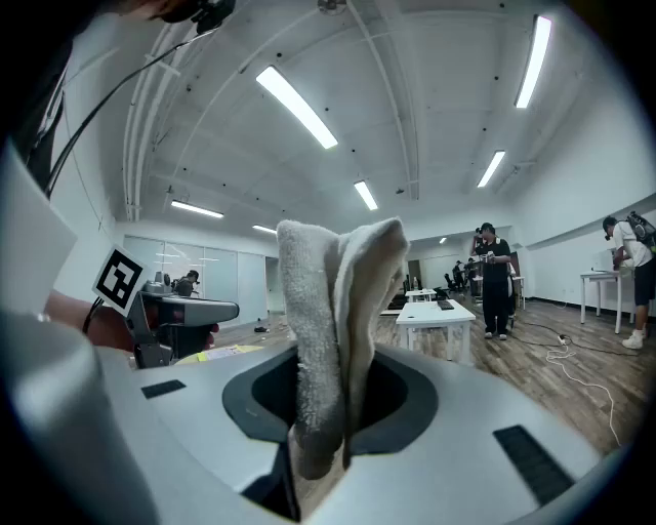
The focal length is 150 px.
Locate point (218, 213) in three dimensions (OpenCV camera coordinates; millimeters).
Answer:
(-2630, -1175, 3098)

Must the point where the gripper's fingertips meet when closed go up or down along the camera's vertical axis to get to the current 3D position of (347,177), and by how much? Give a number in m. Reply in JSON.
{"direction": "up", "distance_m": 2.185}

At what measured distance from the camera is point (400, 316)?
1316 millimetres

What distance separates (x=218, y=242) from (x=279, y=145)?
3.35 m

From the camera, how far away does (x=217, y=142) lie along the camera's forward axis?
201.3cm

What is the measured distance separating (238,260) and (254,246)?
0.84 meters

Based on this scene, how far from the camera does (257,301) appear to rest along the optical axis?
5079mm

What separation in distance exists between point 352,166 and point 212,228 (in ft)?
14.00

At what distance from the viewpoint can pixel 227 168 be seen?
8.951 feet

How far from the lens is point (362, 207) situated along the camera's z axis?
4.95 metres

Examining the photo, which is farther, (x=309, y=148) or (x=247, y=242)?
(x=247, y=242)

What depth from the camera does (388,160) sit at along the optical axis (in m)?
2.91

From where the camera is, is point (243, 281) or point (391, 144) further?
point (243, 281)

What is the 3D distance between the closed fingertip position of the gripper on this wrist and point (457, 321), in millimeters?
1308

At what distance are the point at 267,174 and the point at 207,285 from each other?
3.40 m

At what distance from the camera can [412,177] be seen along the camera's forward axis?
3343 millimetres

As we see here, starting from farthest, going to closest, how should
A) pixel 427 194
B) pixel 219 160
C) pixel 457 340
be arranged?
pixel 427 194
pixel 219 160
pixel 457 340

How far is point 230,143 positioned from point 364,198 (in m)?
2.86

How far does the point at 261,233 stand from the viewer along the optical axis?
18.050ft

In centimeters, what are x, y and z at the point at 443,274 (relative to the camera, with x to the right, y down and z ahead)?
(435.4, 41.4, 519.1)

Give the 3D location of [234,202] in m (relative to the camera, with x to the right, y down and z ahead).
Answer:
(-2.801, -1.780, 3.916)

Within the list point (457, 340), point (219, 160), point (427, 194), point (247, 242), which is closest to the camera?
point (457, 340)

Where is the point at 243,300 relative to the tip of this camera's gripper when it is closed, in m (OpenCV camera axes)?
(-2.833, 1.171, 4.492)

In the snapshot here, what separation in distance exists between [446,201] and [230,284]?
7055 millimetres

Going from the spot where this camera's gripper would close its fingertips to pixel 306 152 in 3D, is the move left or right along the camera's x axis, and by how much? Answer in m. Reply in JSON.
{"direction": "left", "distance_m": 0.460}

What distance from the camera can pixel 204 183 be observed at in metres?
2.91

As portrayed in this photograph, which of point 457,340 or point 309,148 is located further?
point 309,148
